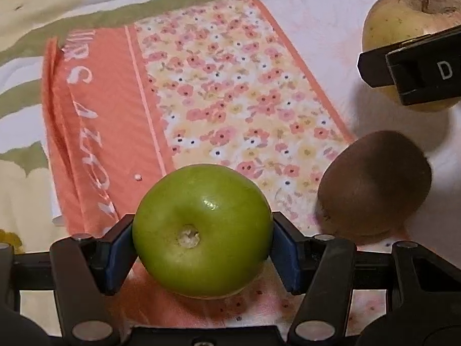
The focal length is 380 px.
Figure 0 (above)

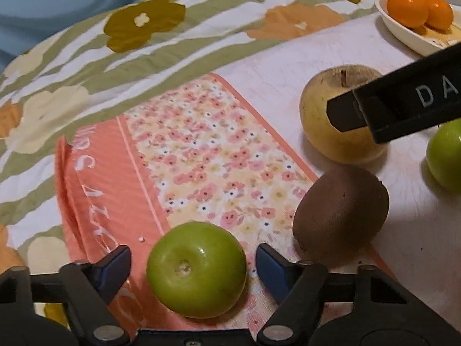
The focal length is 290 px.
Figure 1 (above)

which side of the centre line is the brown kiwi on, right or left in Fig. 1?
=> Right.
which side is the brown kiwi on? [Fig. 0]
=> Right.
